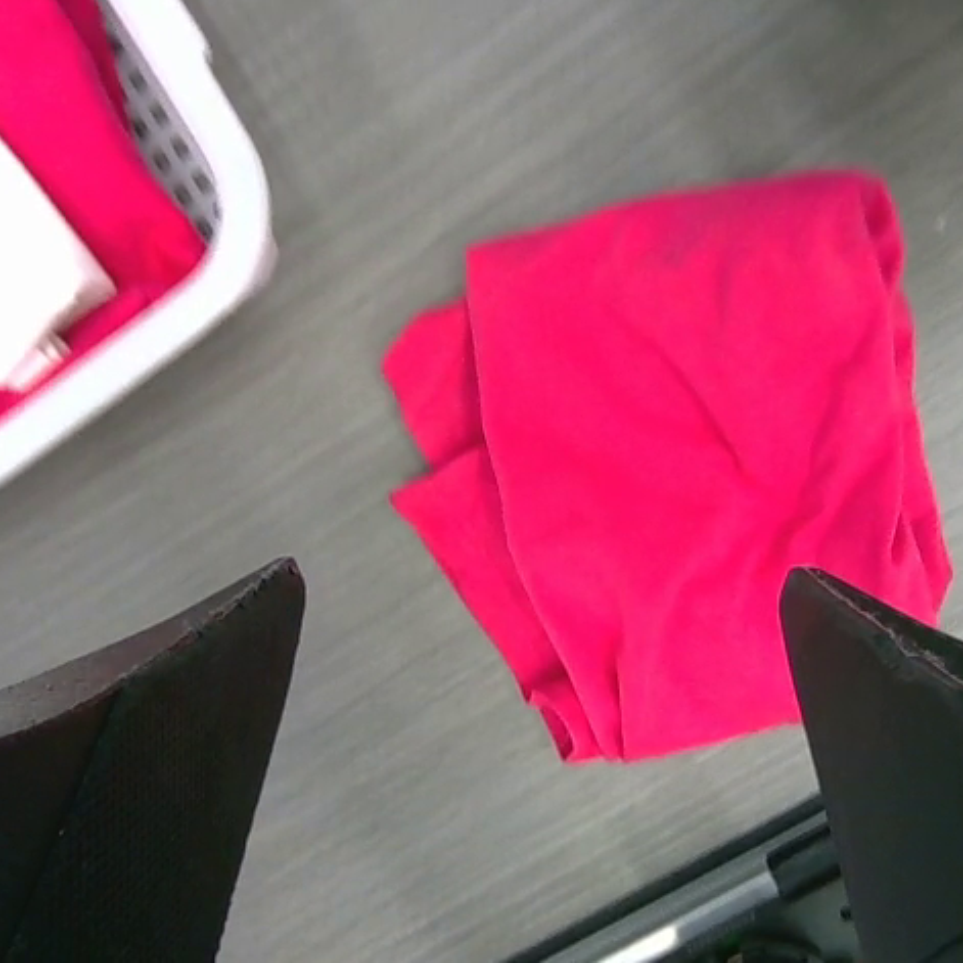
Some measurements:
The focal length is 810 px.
> Someone wants to drag the white basket located at (x=199, y=150) to the red cloth located at (x=657, y=409). Do they drag it right or left in the picture?
Right
> Considering only the image's vertical axis, to reach the white basket located at (x=199, y=150), which way does the red cloth located at (x=657, y=409) need to move?
Up
> Can you confirm whether the red cloth located at (x=657, y=409) is narrower than 10 inches?
Yes
